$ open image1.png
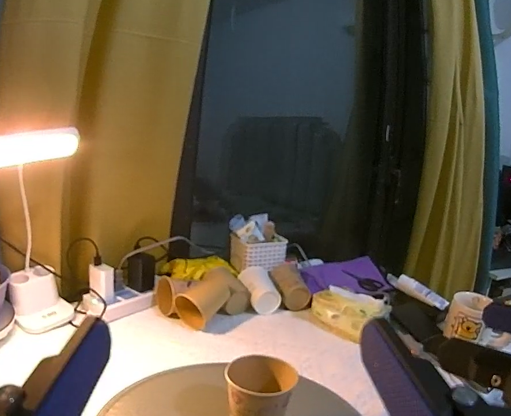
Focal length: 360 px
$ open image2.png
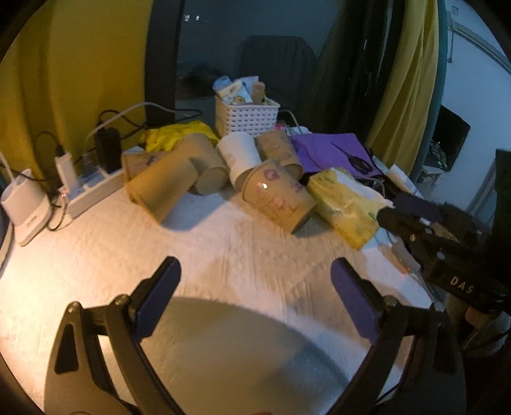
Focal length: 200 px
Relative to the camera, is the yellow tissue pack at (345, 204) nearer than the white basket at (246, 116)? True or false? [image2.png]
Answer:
true
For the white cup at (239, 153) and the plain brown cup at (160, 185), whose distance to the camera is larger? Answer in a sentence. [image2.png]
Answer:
The white cup is further.
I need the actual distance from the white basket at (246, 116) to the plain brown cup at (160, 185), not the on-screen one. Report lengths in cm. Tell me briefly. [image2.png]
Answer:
18.4 cm
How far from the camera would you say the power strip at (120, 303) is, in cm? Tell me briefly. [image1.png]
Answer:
About 55.9 cm from the camera.
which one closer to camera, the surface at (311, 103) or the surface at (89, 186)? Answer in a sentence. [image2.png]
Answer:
The nearer one is the surface at (89, 186).
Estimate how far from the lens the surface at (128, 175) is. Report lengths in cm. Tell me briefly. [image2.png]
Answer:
21.2 cm from the camera.
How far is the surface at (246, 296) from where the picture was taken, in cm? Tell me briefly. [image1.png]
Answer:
Around 63.3 cm.
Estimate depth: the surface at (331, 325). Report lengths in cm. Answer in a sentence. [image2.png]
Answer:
The depth is 16.5 cm.
